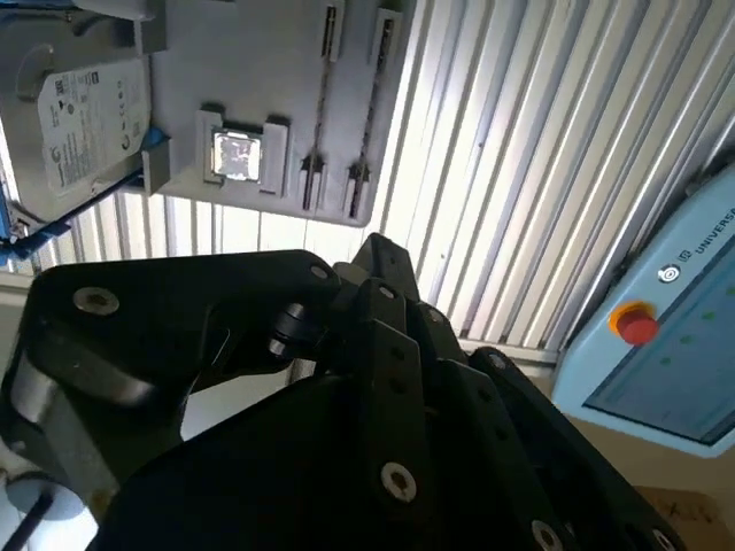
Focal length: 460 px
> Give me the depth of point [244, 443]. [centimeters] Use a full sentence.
The depth of point [244, 443] is 7 centimeters.
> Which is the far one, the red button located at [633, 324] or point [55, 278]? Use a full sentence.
Of the red button located at [633, 324] and point [55, 278], the more remote from the camera is the red button located at [633, 324].
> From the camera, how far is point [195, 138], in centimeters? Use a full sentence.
The range from the camera to point [195, 138] is 33 centimeters.
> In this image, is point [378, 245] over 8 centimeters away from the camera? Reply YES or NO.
YES
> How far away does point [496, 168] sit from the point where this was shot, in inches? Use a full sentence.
Point [496, 168] has a depth from the camera of 14 inches.
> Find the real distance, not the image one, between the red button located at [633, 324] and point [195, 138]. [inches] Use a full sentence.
Point [195, 138] lies at a distance from the red button located at [633, 324] of about 15 inches.
